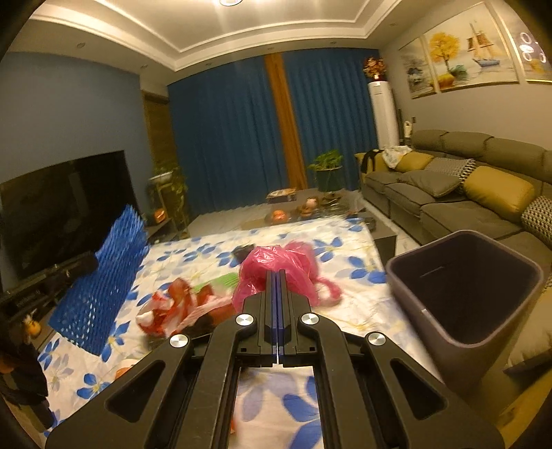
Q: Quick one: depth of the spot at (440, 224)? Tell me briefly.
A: The spot at (440, 224) is at a depth of 1.04 metres.
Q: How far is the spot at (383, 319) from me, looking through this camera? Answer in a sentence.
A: As far as I can tell, the spot at (383, 319) is 0.27 metres from the camera.
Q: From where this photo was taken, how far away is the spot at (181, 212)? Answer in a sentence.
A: From the viewpoint of this photo, the spot at (181, 212) is 2.45 metres away.
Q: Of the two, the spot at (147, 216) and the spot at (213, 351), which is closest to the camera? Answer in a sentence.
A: Between the spot at (147, 216) and the spot at (213, 351), the lens is nearest to the spot at (213, 351).
